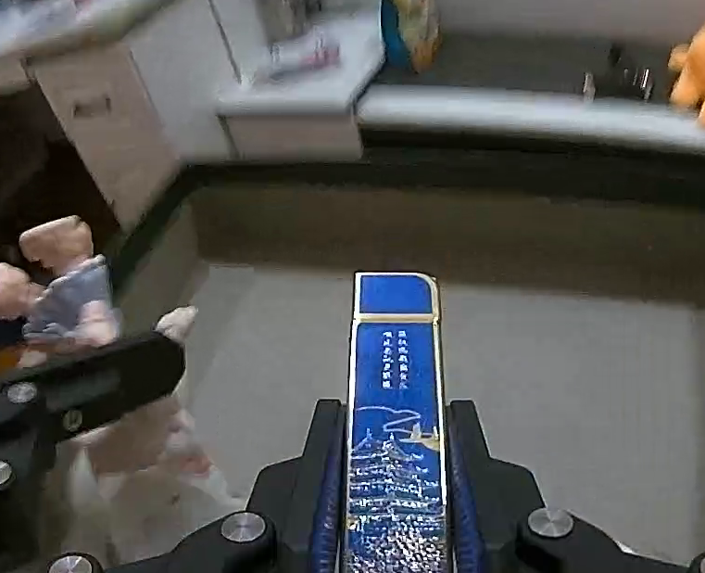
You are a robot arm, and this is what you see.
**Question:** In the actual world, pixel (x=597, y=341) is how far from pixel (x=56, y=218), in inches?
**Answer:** 79.6 in

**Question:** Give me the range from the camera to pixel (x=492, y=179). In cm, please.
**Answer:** 23.8 cm

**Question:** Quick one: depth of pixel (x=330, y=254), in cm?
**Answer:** 29.0 cm

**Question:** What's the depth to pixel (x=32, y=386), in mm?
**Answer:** 103 mm

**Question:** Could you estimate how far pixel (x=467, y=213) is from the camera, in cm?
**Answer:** 25.1 cm

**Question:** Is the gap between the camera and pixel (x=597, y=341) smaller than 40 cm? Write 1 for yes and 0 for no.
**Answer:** 1

